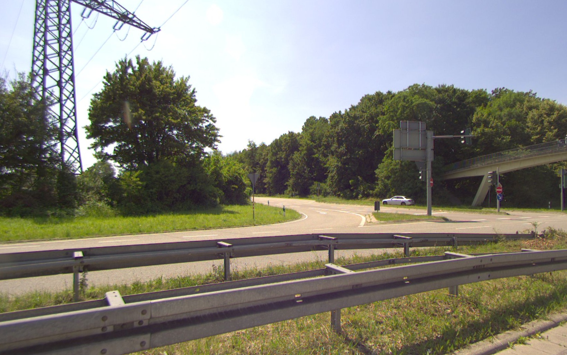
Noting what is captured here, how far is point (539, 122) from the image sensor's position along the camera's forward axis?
52270 millimetres

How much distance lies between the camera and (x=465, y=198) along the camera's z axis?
50.8m

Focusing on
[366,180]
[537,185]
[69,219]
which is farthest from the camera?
[366,180]

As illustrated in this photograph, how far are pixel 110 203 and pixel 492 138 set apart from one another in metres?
51.5

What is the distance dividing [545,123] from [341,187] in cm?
3385

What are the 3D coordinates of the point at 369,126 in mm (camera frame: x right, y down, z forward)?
(16854, -9481, 66871)

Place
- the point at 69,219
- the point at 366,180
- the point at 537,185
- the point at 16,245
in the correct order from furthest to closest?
1. the point at 366,180
2. the point at 537,185
3. the point at 69,219
4. the point at 16,245

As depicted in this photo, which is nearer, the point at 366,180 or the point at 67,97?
the point at 67,97

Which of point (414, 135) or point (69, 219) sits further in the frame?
point (414, 135)

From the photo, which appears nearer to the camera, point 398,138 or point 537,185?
point 398,138

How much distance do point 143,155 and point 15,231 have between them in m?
13.8

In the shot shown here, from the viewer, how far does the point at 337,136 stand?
234ft

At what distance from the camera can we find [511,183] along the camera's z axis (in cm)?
4755

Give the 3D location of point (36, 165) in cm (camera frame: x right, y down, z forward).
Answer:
(-1508, -69, 2058)

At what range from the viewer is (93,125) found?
25.0 m

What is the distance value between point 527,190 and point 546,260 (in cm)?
5124

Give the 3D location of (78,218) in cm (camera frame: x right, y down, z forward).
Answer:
(-1001, 191, 1648)

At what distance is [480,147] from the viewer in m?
52.1

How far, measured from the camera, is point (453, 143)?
5886 cm

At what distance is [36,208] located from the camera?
17.8 m

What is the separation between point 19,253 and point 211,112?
72.4ft

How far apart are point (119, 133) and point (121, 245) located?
17349 millimetres

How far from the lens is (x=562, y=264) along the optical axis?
529cm
